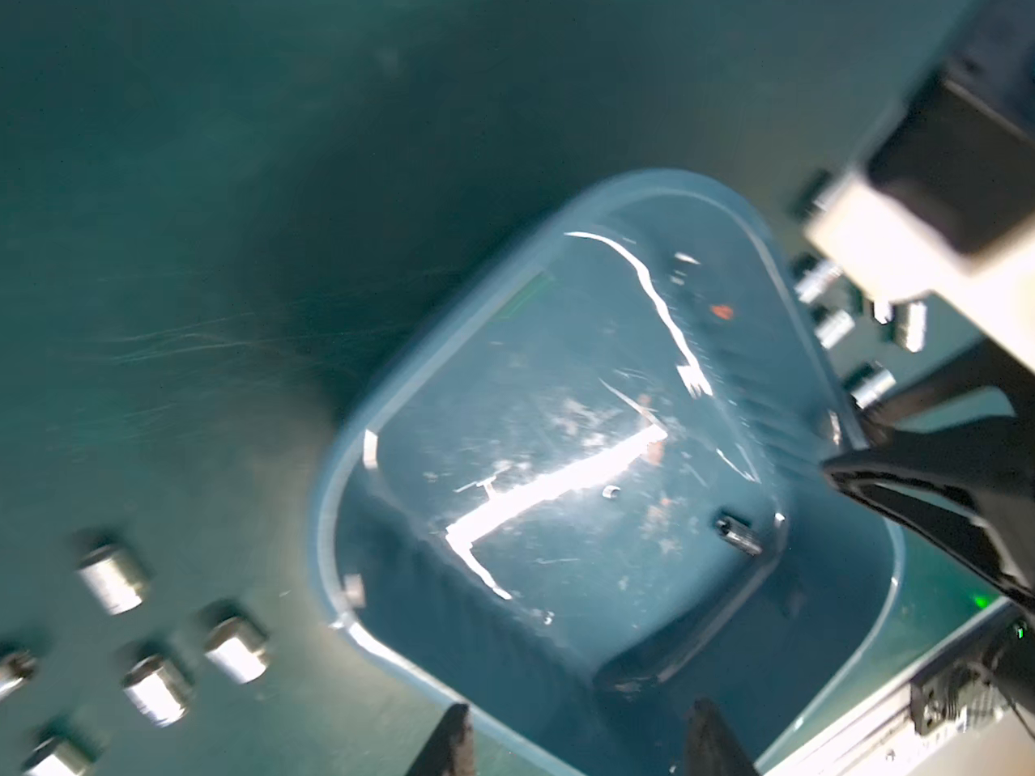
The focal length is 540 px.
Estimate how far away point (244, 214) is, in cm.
16.4
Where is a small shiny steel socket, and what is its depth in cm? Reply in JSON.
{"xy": [236, 646], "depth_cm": 20.2}
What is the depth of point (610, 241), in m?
0.21
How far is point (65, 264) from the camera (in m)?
0.15
